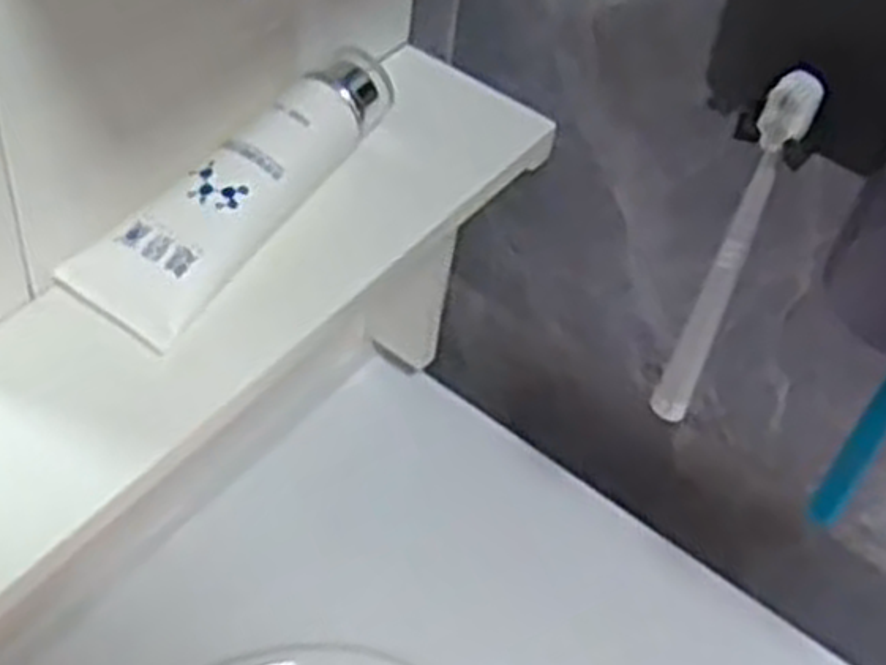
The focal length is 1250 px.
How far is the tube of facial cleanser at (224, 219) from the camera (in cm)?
52.2
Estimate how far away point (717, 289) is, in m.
0.492
